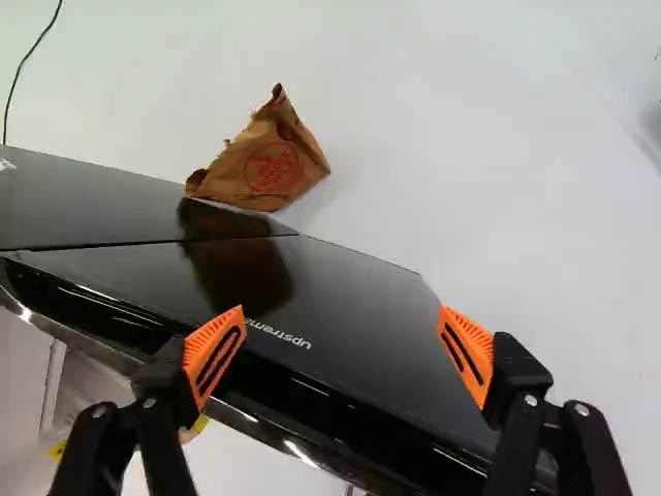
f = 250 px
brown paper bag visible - Y
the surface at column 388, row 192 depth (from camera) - 90.5cm
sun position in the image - Not in view
